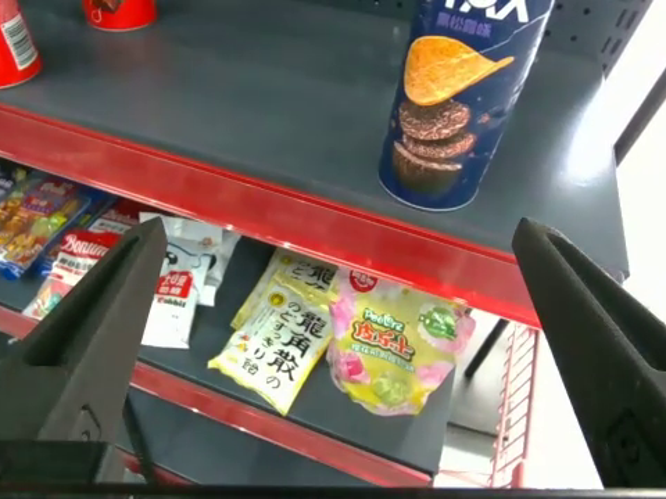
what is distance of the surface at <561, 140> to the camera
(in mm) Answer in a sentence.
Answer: The surface at <561, 140> sits about 353 mm away.
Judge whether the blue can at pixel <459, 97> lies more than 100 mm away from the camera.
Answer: Yes
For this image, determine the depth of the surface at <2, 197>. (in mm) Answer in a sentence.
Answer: Its depth is about 765 mm.
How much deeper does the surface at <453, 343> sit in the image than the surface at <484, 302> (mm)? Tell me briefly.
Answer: 224 mm, approximately.
